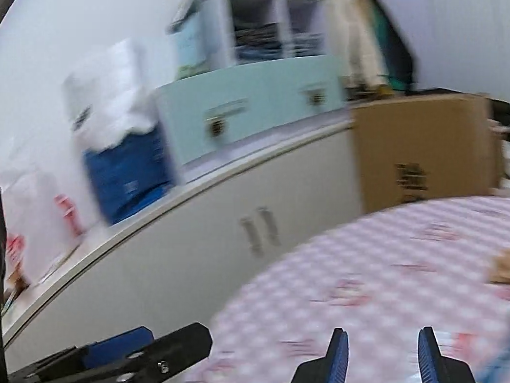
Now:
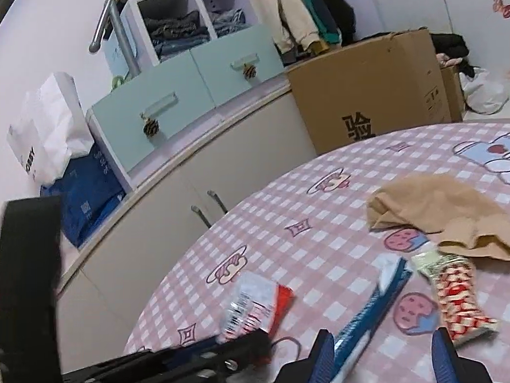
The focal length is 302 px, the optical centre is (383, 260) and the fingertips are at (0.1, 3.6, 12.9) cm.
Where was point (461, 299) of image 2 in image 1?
out of view
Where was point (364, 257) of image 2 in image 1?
[490, 303]
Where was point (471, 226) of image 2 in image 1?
out of view
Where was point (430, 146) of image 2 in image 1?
out of view
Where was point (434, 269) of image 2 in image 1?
out of view
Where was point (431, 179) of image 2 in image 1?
out of view
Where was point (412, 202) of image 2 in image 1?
out of view
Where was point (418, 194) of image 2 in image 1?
out of view
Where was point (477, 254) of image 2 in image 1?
out of view
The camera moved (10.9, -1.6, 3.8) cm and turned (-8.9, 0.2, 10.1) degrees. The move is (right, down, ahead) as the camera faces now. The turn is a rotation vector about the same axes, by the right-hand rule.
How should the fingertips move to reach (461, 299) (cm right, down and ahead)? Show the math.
In image 1: out of view, so can't triangulate
Depth by eye ≈ 14.8 cm
Right of the camera ≈ 4.0 cm
Down from the camera ≈ 2.0 cm
Offset = (right, down, depth) - fingertips = (4.0, 2.0, 14.8) - (0.1, 3.6, 12.9) = (3.9, -1.6, 1.9) cm
Would closing now pinch that exact spot? no
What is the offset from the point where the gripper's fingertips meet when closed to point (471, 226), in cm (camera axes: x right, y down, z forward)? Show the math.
In image 1: out of view, so can't triangulate
Depth by eye ≈ 18.7 cm
Right of the camera ≈ 5.6 cm
Down from the camera ≈ -2.2 cm
Offset = (right, down, depth) - fingertips = (5.6, -2.2, 18.7) - (0.1, 3.6, 12.9) = (5.5, -5.8, 5.8) cm
Would closing now pinch that exact spot? no
